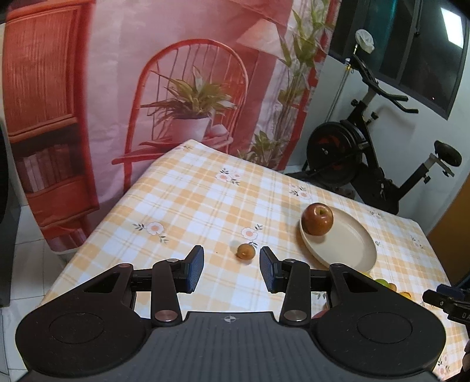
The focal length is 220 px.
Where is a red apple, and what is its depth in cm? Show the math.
Location: (317, 217)
Endpoints: (317, 202), (317, 235)
Apparent size = 235 - 202 = 33 px
Actual size ~ 6.5 cm
Depth = focal length * actual size / apparent size = 220 * 6.5 / 33 = 43.3 cm
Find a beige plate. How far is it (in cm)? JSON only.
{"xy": [348, 244], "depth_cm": 42.7}
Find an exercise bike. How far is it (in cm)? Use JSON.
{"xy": [337, 146], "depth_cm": 138.2}
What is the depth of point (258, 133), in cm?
92.0
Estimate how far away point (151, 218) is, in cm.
37.1
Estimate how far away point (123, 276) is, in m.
0.083
